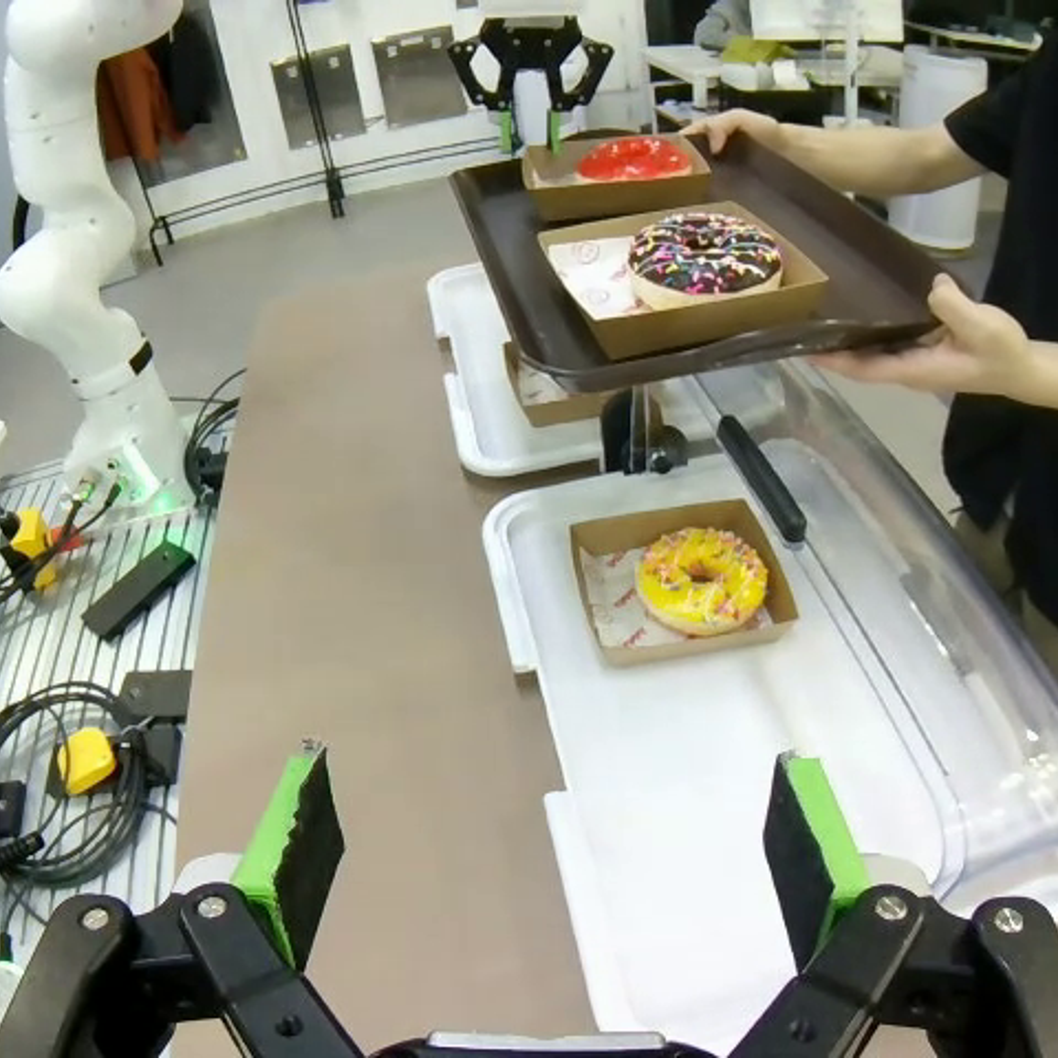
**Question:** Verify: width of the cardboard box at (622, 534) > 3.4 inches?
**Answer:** yes

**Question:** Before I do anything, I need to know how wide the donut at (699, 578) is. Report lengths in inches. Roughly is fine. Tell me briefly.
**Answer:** Approximately 4 inches.

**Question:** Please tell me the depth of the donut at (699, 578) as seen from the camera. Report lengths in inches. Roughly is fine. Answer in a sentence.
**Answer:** It's 22 inches away.

